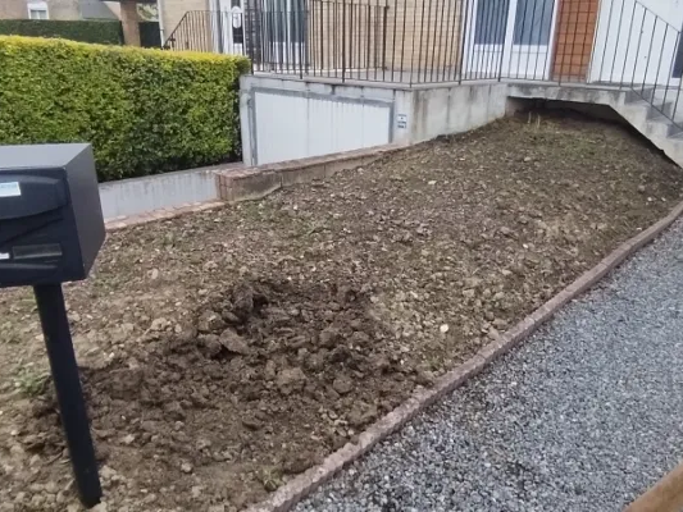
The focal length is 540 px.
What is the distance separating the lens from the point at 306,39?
35.5 ft

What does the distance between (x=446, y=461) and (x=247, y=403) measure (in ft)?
3.34

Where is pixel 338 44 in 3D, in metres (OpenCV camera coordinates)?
(-0.04, -4.17, 10.62)

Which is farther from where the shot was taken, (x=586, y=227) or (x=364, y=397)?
(x=586, y=227)

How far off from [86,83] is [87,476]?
6570 millimetres

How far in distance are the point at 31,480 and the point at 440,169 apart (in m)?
4.48

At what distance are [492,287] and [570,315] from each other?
61 centimetres

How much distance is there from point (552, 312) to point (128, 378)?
2863 mm

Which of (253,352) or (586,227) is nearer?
(253,352)

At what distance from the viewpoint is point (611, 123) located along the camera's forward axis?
7587mm

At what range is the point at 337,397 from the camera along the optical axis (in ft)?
9.36

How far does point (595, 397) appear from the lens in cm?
304

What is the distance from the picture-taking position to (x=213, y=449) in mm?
2483

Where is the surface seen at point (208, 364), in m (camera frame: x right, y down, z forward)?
(-0.71, 0.58, 2.90)

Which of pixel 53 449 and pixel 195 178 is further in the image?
pixel 195 178

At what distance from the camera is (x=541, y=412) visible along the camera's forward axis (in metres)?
2.91

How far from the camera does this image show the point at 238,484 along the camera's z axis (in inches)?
92.1

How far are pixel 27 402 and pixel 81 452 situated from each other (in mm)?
724

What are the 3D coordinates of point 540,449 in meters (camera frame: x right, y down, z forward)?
(0.99, 0.97, 2.65)

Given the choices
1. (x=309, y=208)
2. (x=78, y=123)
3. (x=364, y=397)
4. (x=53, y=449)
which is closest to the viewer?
(x=53, y=449)

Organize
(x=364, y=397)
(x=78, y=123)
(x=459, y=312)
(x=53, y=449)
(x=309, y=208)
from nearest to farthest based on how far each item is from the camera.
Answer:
(x=53, y=449), (x=364, y=397), (x=459, y=312), (x=309, y=208), (x=78, y=123)

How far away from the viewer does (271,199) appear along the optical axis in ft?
16.4

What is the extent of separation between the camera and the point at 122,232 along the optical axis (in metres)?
4.28
